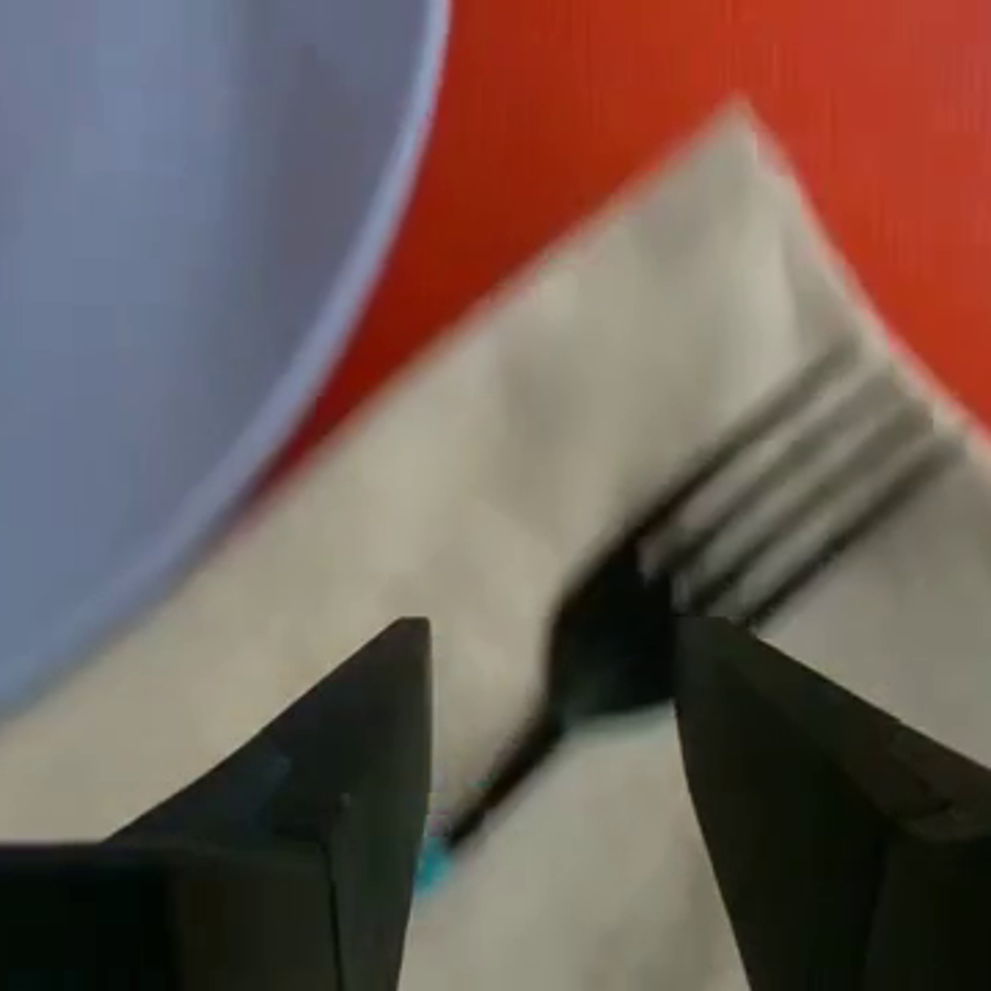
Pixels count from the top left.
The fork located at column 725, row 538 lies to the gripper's right.
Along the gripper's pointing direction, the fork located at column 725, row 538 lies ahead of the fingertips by 3.5 centimeters.
